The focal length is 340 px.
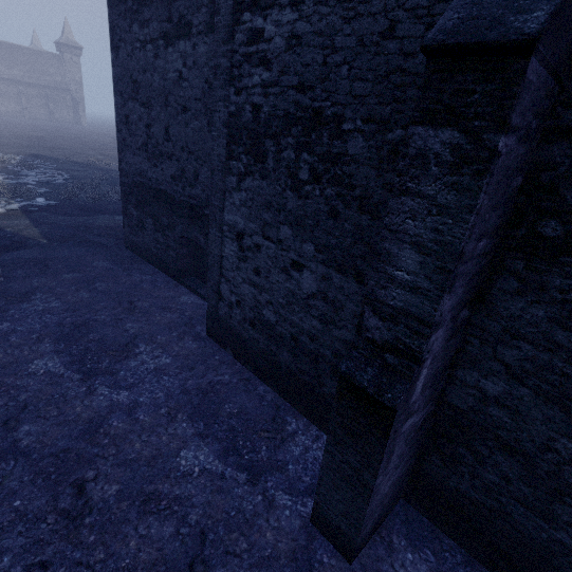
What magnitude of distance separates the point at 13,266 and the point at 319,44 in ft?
31.4

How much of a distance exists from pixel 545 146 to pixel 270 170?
3.32 metres

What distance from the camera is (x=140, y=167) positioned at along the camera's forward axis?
9.47 m

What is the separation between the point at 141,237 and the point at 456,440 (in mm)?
9762

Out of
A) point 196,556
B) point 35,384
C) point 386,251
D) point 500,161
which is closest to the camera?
point 500,161

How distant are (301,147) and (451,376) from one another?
330 cm

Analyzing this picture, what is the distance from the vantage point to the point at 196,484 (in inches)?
170

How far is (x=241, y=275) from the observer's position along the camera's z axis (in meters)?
5.96

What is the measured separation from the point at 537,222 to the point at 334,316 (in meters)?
2.54

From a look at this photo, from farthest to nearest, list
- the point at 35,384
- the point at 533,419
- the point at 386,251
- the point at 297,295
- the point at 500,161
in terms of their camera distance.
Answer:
the point at 35,384 → the point at 297,295 → the point at 533,419 → the point at 386,251 → the point at 500,161

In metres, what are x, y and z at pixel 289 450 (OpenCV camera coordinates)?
(0.06, 2.35, 4.89)

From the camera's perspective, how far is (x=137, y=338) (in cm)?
697

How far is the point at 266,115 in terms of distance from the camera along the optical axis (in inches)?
186

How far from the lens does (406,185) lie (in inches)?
96.7

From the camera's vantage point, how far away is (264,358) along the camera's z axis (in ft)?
19.6

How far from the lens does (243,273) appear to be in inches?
232

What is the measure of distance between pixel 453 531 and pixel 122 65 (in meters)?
11.8

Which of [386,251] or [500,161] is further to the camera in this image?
[386,251]

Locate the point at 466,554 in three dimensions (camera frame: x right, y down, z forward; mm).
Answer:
(2084, 3079, 3829)

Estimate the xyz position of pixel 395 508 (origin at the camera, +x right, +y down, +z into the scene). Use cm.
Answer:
(140, 280, 426)

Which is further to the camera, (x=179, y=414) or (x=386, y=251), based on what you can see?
(x=179, y=414)

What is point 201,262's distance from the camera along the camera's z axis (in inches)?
360

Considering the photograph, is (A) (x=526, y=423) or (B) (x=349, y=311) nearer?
(A) (x=526, y=423)
